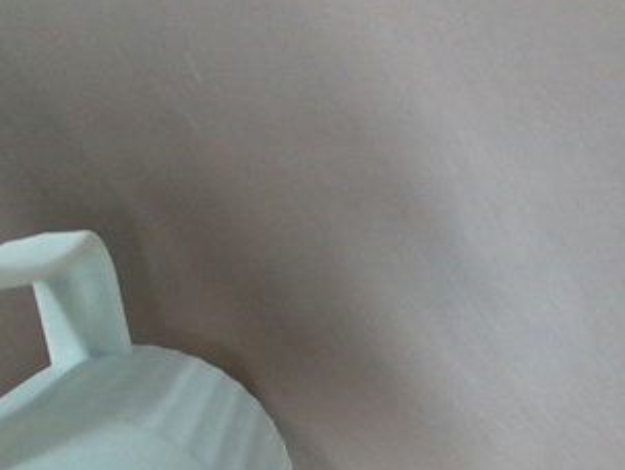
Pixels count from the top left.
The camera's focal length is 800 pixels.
Judging by eye, the spot at pixel 216,228 is 20.8 cm from the camera.
The photo places the spot at pixel 485,3 at a depth of 20.2 cm.
The z-distance from the camera to the spot at pixel 100,90 is 20.7 cm.
